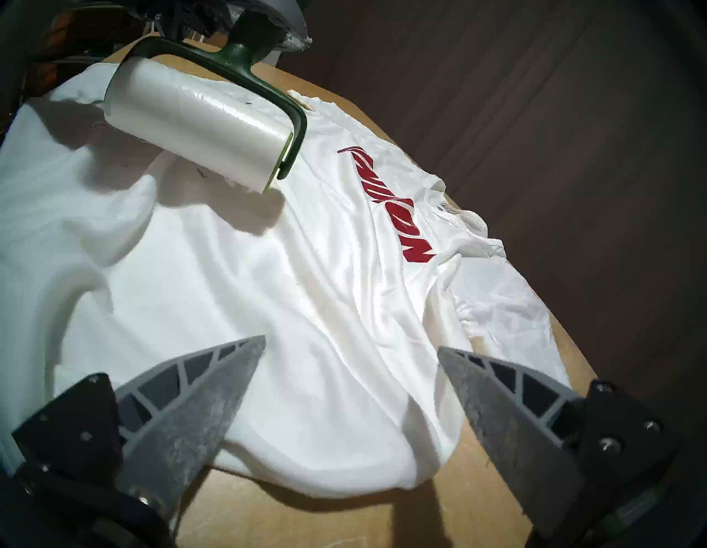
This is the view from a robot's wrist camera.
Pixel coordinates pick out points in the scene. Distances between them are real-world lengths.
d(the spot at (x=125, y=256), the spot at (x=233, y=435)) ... 96mm.
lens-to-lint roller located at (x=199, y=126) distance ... 130mm.
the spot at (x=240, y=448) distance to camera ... 88mm.
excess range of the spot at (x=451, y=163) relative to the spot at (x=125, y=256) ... 1053mm.
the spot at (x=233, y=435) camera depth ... 89mm.
